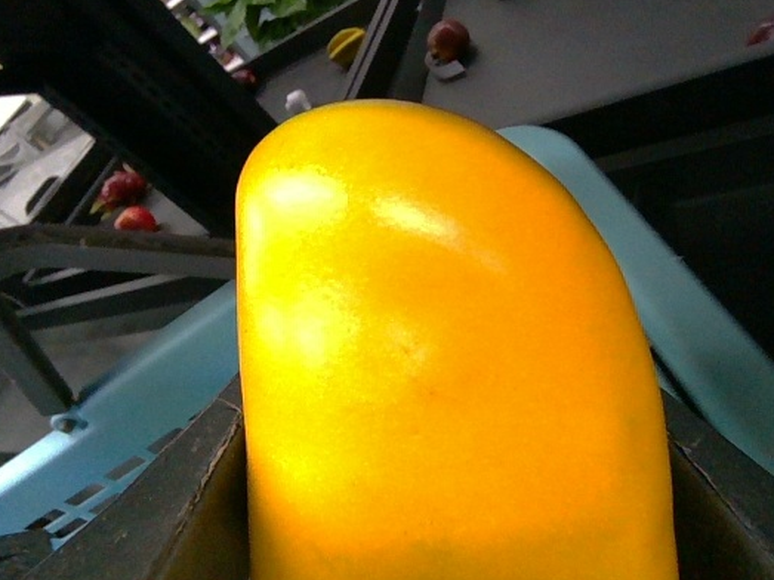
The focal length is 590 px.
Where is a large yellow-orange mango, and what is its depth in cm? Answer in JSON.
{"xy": [426, 332], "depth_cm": 6.6}
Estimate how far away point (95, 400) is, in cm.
28.1
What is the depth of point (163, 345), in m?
0.27
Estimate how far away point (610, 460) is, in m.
0.07
